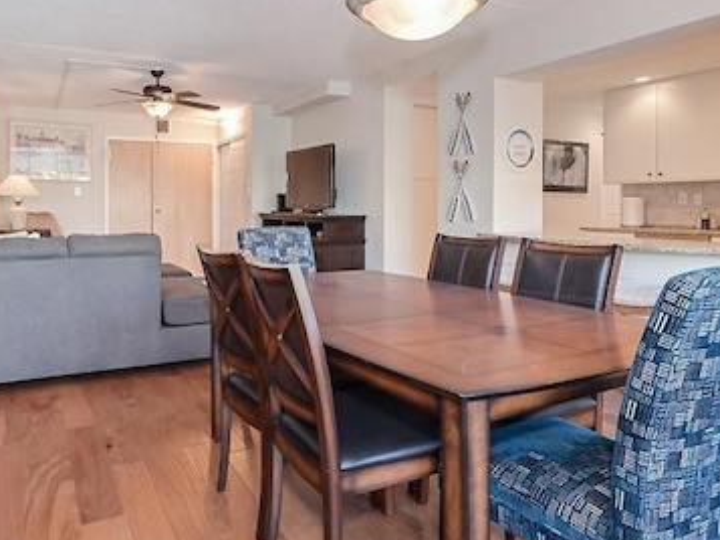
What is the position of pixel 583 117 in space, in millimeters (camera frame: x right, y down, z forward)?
(2556, -1796, 6711)

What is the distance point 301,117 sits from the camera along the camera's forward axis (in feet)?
23.1

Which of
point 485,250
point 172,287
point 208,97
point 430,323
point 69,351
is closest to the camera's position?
point 430,323

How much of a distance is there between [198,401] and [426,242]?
372 cm

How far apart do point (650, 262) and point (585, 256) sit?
1438 mm

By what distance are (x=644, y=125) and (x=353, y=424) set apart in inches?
190

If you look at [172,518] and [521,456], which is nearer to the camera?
[521,456]

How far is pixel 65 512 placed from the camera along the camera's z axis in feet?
6.26

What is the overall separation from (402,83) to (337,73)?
67 centimetres

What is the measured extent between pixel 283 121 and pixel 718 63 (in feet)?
15.4

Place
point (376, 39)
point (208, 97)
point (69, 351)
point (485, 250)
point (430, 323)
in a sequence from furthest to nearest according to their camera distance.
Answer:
1. point (208, 97)
2. point (376, 39)
3. point (69, 351)
4. point (485, 250)
5. point (430, 323)

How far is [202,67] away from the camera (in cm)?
514

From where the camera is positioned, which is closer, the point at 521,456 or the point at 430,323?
the point at 521,456

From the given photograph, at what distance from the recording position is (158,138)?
779cm

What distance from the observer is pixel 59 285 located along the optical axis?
3070 mm

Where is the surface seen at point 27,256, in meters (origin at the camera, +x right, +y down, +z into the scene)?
(-1.87, -0.07, 2.99)

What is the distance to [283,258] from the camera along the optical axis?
315 centimetres

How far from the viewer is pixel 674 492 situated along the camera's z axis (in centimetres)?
118

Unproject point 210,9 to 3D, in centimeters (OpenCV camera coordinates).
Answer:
(-102, -178, 359)

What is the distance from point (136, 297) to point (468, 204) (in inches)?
102

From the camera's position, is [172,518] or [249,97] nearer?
[172,518]

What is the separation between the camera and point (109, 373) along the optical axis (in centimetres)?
342

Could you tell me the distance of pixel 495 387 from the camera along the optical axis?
1186mm
